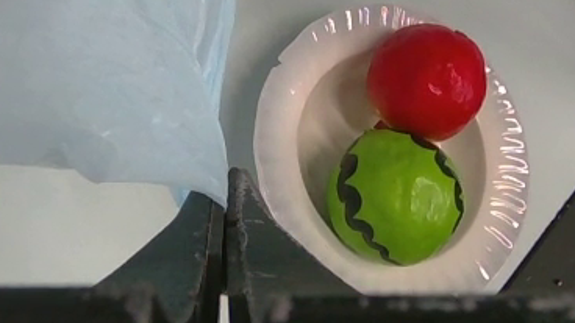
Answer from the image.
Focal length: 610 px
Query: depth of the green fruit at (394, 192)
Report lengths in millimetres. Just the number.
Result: 345
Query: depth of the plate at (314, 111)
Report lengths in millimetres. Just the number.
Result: 413
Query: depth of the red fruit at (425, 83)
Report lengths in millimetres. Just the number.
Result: 371
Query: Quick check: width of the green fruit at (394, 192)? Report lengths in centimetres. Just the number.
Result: 7.8
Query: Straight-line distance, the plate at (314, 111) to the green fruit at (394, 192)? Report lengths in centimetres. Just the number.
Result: 8.9
